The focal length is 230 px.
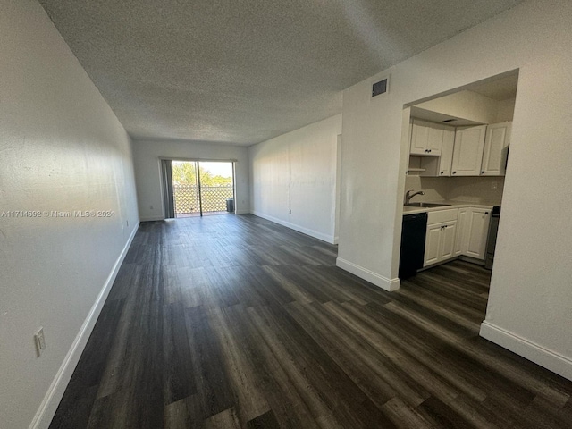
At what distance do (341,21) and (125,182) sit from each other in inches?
185

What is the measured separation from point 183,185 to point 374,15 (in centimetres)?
795

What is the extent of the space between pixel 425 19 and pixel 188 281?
3.33m

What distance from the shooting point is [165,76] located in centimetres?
257

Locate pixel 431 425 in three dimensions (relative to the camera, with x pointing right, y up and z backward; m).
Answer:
(0.73, -1.07, -1.18)

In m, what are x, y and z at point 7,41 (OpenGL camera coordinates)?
(-1.35, 0.84, -1.13)

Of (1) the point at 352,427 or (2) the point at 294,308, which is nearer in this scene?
(1) the point at 352,427

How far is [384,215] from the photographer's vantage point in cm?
258

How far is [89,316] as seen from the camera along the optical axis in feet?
6.28

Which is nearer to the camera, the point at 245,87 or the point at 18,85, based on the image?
the point at 18,85

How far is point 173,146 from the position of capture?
6930 millimetres

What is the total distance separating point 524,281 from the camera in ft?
5.33

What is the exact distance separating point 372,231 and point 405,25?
1905mm

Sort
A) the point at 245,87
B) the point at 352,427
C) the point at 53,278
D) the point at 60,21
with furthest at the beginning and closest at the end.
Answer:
the point at 245,87
the point at 60,21
the point at 53,278
the point at 352,427

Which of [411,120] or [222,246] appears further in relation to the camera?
[222,246]

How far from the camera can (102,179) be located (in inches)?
109

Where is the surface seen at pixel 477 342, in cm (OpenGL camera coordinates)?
(147, -98, -179)

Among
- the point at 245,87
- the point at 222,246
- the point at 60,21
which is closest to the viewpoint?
the point at 60,21

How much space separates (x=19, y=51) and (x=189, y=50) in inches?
45.5

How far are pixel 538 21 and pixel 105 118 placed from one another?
14.4ft

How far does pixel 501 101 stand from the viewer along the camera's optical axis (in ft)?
10.9

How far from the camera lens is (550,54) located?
1434mm

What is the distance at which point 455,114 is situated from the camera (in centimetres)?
289
